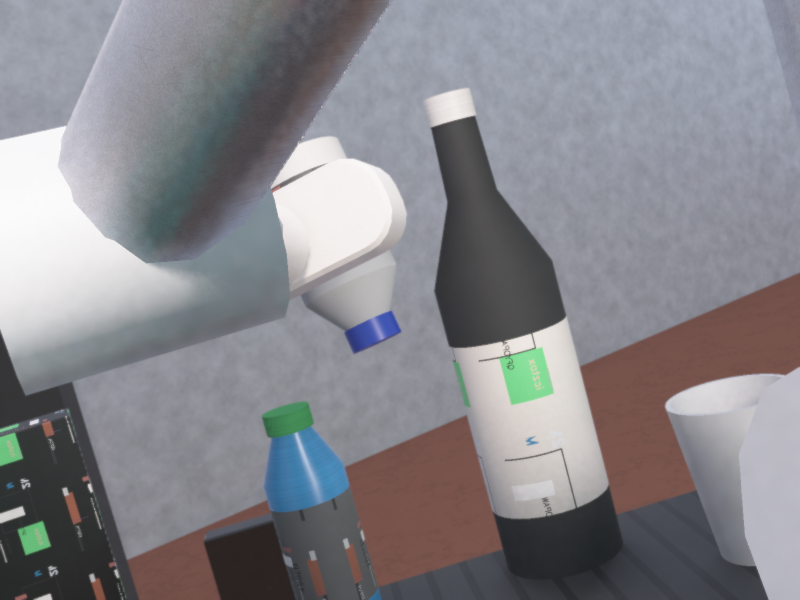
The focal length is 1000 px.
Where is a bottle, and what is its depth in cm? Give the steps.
Pixel: (516, 366)
Endpoints: (446, 93), (569, 575)
Size in the image = √((569 - 446)² + (575 - 93)²) = 497 px
Physical size ≈ 30.1 cm
Distance = focal length × physical size / size in the image = 1000 × 30.1 / 497 = 60.6 cm
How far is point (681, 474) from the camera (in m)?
2.50
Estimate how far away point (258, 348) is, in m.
3.31
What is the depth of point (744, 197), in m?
4.60
